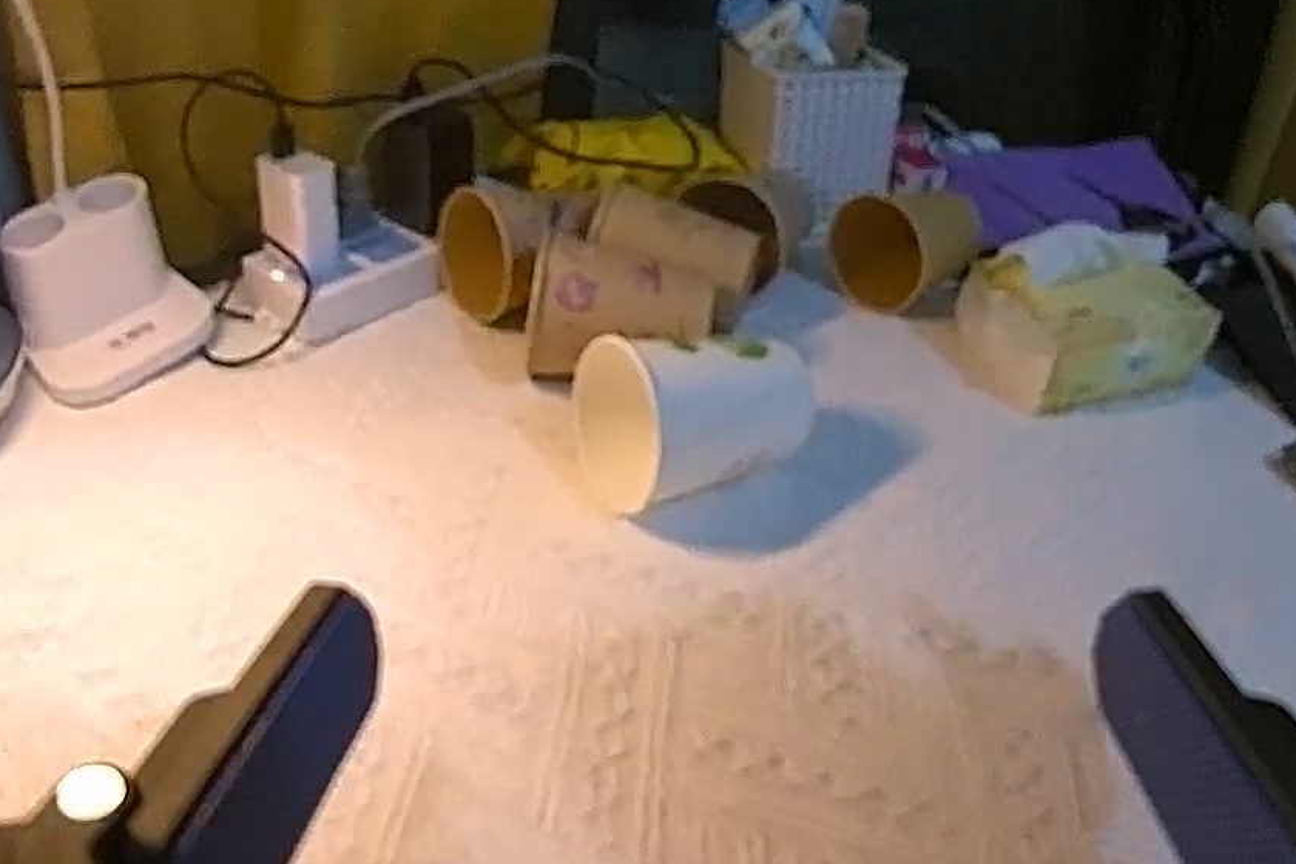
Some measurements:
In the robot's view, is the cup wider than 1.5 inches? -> Yes
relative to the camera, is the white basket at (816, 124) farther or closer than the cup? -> Farther
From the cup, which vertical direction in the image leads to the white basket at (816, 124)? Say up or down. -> Up
